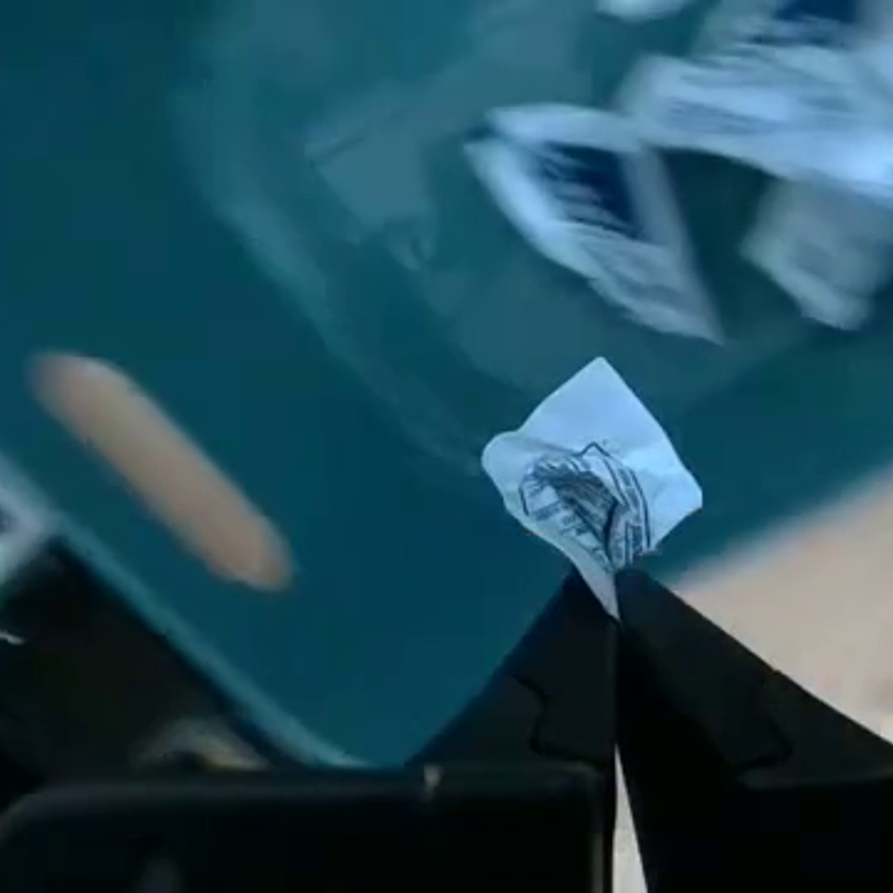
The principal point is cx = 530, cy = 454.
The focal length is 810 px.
Q1. Provide the 3D position vector of the white packet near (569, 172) in the camera's frame, axes x right, y up, z backward, in millimetres.
A1. 7, 54, -152

